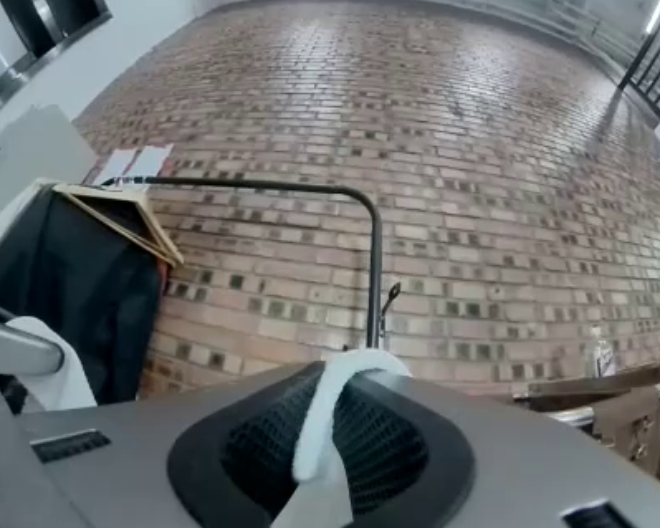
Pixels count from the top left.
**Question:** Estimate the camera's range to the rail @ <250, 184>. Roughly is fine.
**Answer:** ~67 centimeters

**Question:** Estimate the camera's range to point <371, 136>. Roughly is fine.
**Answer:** ~100 centimeters

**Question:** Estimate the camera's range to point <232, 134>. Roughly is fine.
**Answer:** ~104 centimeters

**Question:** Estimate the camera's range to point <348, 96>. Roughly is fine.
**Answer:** ~113 centimeters

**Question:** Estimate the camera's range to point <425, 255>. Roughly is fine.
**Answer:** ~78 centimeters

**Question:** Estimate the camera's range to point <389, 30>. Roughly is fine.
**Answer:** ~157 centimeters

